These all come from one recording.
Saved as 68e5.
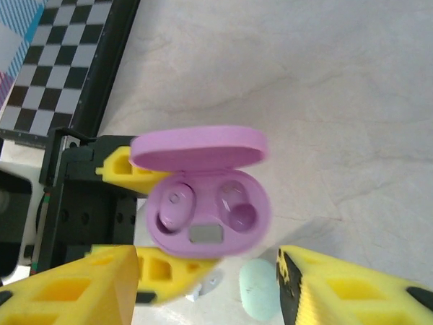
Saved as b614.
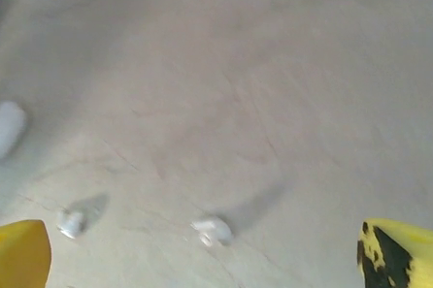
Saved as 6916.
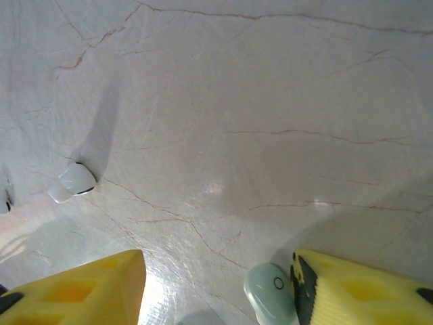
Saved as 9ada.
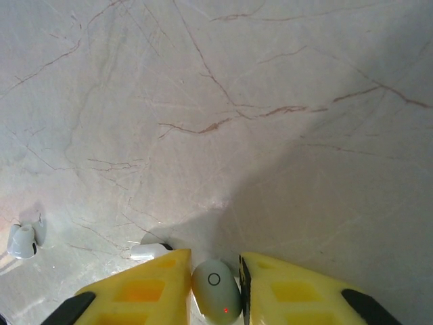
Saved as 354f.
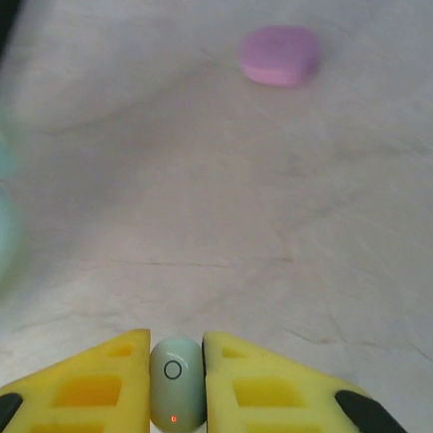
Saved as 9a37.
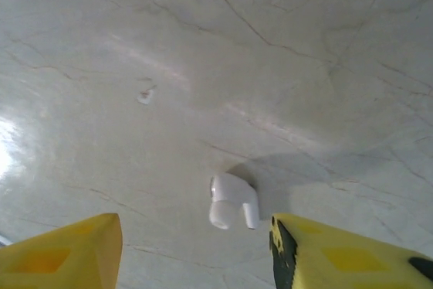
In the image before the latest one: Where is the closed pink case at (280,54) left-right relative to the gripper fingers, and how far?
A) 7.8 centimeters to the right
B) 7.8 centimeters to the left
A
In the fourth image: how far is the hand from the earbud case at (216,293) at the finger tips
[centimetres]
1.1 centimeters.
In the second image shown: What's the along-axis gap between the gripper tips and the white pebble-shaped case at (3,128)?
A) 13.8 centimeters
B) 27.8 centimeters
B
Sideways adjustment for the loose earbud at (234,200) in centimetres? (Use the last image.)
1.7 centimeters to the right.
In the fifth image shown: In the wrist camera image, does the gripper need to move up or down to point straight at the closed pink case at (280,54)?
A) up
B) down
A
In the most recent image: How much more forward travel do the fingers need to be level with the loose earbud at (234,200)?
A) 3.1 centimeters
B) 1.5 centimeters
A
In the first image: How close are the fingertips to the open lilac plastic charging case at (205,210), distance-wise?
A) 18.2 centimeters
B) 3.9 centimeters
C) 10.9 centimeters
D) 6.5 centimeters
B
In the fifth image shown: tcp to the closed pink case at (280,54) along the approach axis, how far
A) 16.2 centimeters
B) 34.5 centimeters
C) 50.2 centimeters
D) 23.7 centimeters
D
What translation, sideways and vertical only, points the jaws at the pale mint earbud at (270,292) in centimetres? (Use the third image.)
1.8 centimeters to the right and 0.6 centimeters down.
